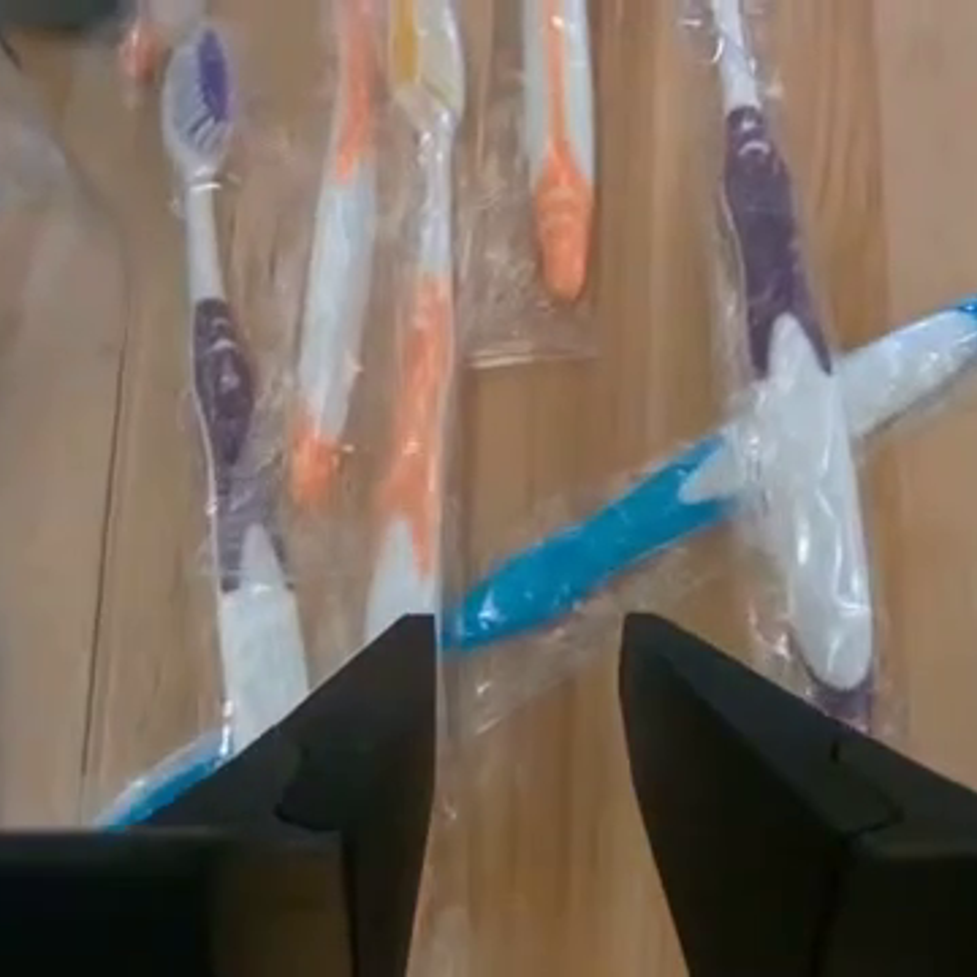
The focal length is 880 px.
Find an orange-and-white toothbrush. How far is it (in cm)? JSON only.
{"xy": [549, 123], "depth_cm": 17.8}
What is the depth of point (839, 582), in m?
0.141
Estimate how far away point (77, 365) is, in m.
0.178
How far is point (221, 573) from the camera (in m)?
0.157
